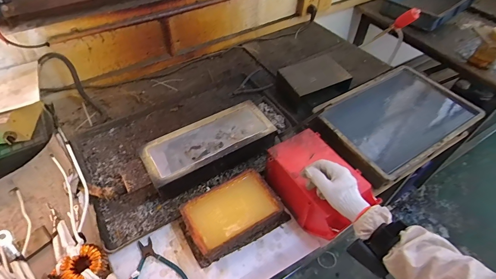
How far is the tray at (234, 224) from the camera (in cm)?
63.9
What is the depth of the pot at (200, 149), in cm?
75.1
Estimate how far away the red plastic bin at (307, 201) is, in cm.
66.0
